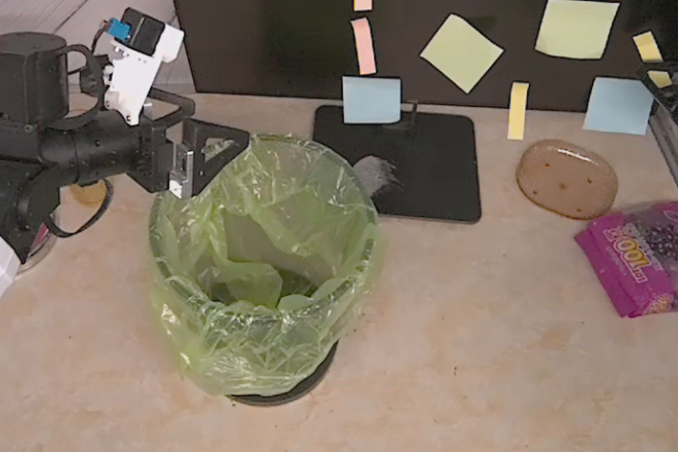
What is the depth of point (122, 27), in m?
0.596
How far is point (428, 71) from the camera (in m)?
0.902
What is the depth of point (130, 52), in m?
0.593
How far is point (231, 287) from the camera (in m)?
0.936
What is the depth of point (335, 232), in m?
0.814
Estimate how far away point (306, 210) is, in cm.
82.0
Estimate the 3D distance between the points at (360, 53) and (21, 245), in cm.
50.9
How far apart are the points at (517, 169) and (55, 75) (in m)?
0.779
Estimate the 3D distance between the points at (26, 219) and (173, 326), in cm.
27.0
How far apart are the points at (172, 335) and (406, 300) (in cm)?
38.4
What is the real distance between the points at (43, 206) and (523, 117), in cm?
63.9
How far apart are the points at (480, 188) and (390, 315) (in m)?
0.258
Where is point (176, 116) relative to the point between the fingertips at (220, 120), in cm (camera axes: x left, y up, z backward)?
4.6, 0.5, -2.5
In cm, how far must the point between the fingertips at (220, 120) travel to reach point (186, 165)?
10.5
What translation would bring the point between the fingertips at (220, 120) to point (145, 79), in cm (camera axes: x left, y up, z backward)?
5.6, 3.2, 8.7
